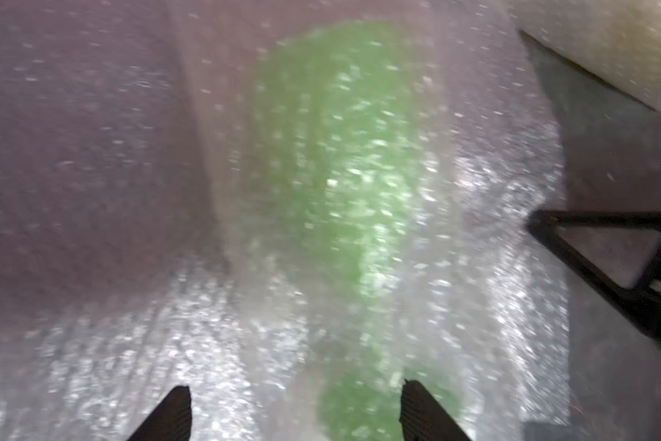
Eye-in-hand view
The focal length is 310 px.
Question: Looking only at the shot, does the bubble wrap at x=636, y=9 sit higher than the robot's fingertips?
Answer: Yes

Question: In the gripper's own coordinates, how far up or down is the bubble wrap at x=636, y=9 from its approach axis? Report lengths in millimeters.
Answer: Up 114mm

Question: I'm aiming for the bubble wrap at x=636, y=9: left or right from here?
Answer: Right

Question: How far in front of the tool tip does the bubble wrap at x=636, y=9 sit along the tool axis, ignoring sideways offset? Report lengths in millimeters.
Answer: 204mm

